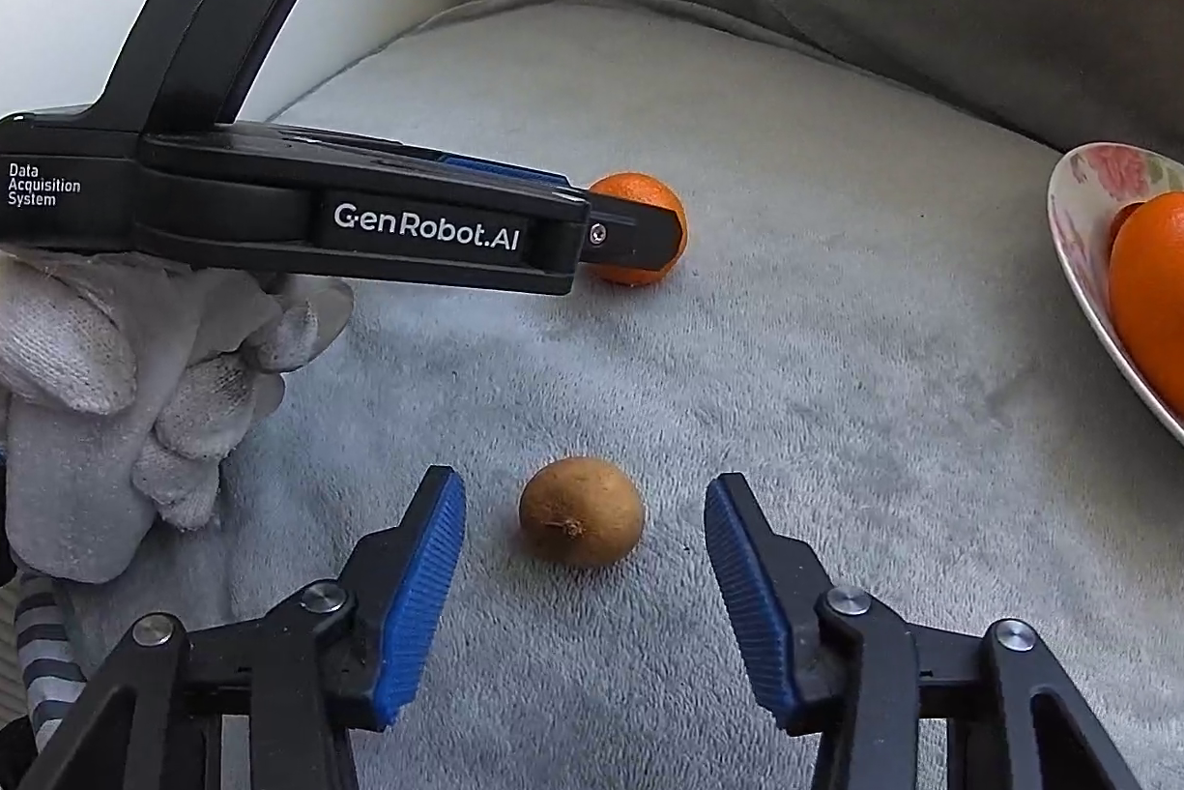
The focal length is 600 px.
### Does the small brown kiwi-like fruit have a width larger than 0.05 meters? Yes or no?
no

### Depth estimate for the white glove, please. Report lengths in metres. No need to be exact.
0.09

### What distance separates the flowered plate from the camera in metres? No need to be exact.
0.17

